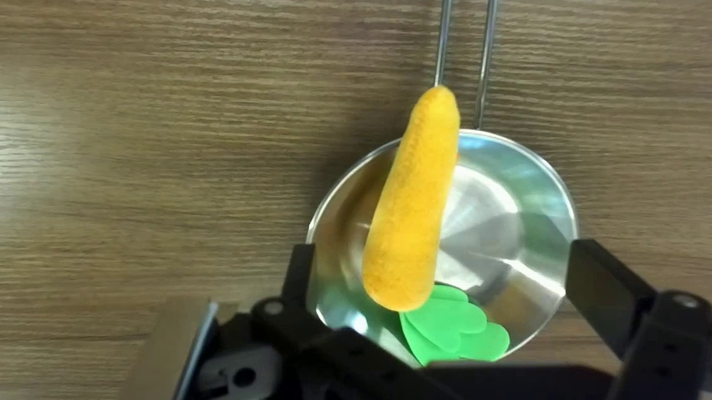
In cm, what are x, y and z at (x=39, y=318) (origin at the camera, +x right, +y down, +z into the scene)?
(-18.8, 7.1, 28.0)

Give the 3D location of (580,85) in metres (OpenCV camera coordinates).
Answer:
(0.114, -0.058, 0.234)

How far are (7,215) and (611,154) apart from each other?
0.328m

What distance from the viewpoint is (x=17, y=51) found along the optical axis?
0.726 feet

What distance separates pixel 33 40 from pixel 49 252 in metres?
0.114

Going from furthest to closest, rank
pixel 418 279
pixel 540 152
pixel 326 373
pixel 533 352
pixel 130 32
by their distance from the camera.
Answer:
pixel 533 352 → pixel 540 152 → pixel 130 32 → pixel 418 279 → pixel 326 373

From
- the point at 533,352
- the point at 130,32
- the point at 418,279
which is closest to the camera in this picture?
the point at 418,279

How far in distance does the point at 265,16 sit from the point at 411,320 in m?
0.161

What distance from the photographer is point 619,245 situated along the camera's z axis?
10.62 inches

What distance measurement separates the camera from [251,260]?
0.865ft

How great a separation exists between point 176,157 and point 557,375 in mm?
207

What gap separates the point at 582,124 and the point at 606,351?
15.7 cm

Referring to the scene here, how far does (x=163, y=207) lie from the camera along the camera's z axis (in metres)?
0.251

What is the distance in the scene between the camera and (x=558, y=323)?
290 mm

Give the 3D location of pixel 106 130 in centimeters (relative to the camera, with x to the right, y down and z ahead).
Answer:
(-12.5, -3.5, 23.6)

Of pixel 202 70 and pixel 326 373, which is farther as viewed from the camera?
pixel 202 70

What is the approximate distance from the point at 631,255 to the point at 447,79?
0.156 metres

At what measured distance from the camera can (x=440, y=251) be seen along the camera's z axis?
250 mm

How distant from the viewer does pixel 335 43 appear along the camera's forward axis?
0.224 metres

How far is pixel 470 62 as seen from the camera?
0.751 feet

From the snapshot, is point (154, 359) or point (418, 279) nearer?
point (154, 359)

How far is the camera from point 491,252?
9.72 inches

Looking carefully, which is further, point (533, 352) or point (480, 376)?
point (533, 352)
